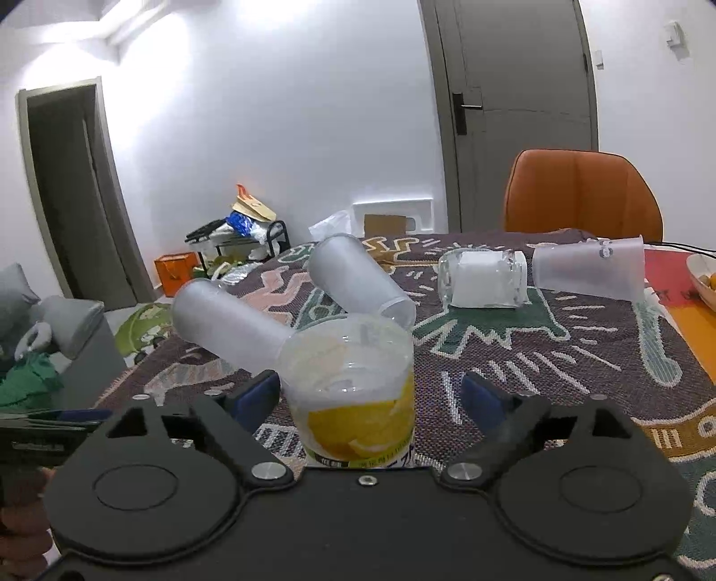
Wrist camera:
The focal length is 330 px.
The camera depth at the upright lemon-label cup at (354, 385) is 5 inches.
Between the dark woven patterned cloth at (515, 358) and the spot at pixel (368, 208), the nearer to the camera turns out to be the dark woven patterned cloth at (515, 358).
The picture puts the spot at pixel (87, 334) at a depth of 43 inches.
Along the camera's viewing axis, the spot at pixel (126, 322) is 85 inches out.
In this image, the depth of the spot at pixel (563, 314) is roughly 13 inches.
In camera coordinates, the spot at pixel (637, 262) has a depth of 11 inches.
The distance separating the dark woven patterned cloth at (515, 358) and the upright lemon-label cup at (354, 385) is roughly 9 inches.
